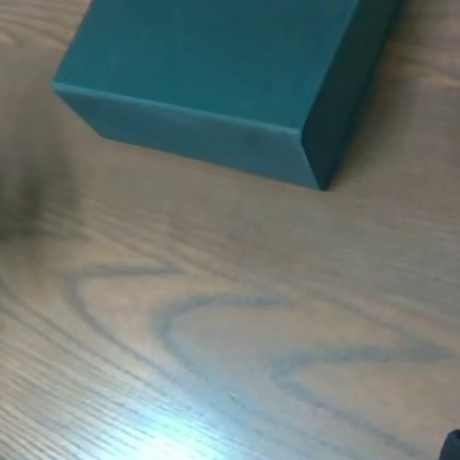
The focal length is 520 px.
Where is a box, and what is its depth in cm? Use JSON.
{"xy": [221, 80], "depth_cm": 32.3}
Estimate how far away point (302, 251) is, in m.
0.37
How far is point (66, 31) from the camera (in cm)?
52.2
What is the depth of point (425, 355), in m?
0.32
